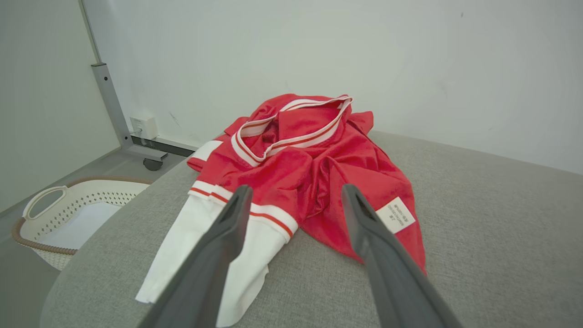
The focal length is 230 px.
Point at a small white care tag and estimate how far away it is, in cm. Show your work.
Location: (393, 213)
Edge pixels: (387, 203), (404, 228)
Span in the image = sqrt((404 - 387)^2 + (228 - 203)^2) = 30 px
Real span: about 2.5 cm
Depth = focal length * real span / span in the image = 230 * 2.5 / 30 = 19.2 cm
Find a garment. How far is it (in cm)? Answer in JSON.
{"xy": [294, 151], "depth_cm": 23.8}
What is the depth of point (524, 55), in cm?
46.6
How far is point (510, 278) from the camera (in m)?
0.184
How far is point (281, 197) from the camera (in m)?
0.199
